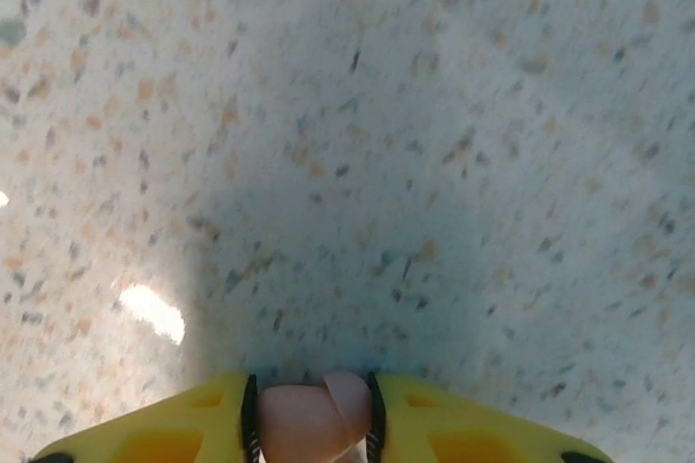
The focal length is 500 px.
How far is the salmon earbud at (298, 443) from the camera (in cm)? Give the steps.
Physical span ~ 1.6 cm
Edge pixels: (262, 443), (356, 443)
Span in the image = 356 - 262 = 94 px
Distance = focal length * physical span / span in the image = 500 * 1.6 / 94 = 8.5 cm
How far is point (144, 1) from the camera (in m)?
0.077
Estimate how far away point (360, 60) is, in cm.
7.8
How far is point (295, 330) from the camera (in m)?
0.091
